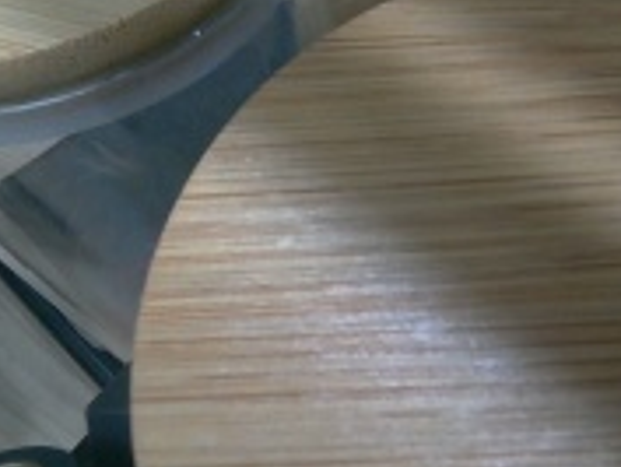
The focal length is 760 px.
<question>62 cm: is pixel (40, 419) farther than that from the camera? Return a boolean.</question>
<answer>False</answer>
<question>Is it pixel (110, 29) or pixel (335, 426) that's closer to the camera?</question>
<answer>Pixel (335, 426).</answer>
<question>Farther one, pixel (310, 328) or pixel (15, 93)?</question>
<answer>Pixel (15, 93).</answer>
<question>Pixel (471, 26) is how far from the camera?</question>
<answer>7.1 cm.</answer>
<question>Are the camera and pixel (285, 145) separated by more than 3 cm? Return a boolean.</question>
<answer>True</answer>
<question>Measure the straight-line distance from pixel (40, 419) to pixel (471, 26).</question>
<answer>21.5 cm.</answer>
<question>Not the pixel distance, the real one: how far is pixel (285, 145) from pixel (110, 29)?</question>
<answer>2.6 cm.</answer>
